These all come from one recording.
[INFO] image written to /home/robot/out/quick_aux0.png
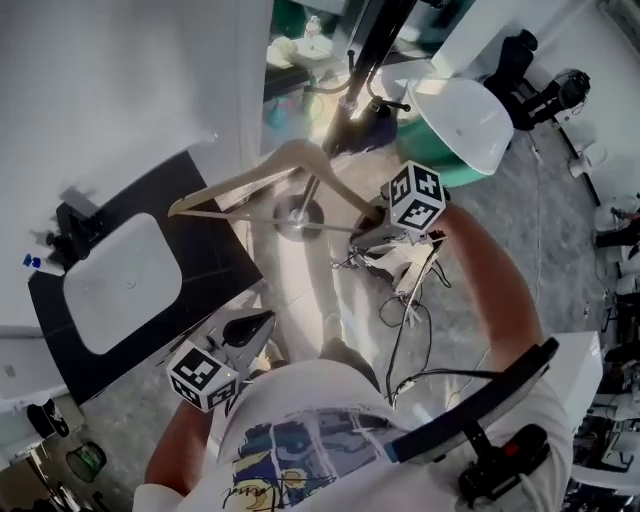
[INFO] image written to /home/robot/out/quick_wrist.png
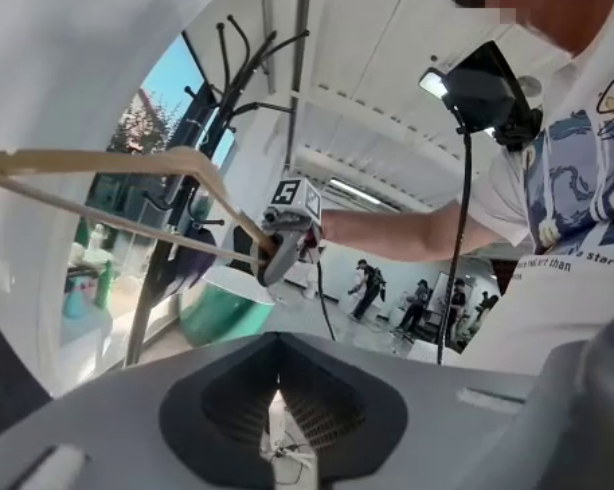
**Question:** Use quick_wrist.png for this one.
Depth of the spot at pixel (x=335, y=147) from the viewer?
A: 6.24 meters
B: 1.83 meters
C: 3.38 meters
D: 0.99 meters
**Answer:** C

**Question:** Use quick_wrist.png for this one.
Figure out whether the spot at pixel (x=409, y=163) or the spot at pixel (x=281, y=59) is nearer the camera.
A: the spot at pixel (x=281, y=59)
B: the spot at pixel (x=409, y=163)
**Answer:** A

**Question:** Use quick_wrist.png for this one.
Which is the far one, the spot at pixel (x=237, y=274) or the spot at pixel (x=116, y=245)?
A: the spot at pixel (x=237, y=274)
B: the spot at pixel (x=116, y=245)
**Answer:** A

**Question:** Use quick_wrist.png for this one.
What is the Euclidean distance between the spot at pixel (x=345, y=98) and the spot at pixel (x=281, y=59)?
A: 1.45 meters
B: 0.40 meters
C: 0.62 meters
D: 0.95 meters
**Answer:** D

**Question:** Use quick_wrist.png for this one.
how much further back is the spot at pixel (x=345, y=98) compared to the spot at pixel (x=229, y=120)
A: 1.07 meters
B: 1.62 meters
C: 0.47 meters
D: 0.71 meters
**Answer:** B

